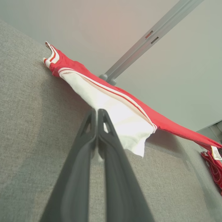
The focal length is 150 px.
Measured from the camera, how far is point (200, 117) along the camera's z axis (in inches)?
46.06

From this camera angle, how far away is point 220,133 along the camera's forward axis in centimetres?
403.5

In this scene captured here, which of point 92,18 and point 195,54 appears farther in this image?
point 195,54

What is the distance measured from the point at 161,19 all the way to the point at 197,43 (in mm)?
228

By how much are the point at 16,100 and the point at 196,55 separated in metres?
0.802

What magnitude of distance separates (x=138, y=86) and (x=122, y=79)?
10.6 centimetres

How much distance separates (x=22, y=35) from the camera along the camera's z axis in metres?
0.235

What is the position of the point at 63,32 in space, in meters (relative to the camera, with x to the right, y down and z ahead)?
(-0.174, -0.290, 0.522)

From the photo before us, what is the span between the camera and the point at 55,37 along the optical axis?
20.85 inches

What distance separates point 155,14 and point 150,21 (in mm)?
29

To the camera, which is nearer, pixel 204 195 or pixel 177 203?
pixel 177 203

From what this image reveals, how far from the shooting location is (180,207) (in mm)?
272

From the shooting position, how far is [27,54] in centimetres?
21.2

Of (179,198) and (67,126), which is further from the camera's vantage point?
(179,198)

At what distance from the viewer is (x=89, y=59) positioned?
2.075 ft

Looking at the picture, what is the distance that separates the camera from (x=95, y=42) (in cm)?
57.9

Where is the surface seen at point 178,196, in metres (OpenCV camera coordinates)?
(0.122, 0.155, 0.287)
